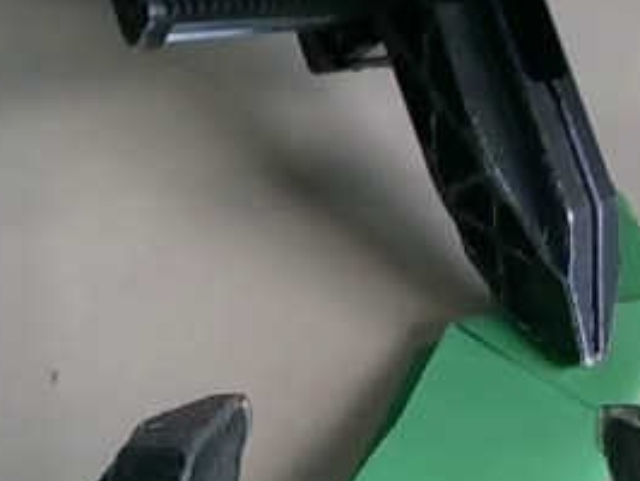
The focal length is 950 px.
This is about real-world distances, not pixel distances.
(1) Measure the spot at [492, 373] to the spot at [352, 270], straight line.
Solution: 3.3 cm.
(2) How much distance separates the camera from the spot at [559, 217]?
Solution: 16.8 cm.
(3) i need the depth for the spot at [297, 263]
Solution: 17.8 cm.
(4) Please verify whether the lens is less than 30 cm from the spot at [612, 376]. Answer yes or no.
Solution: Yes.
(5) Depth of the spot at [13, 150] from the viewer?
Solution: 17.6 cm.
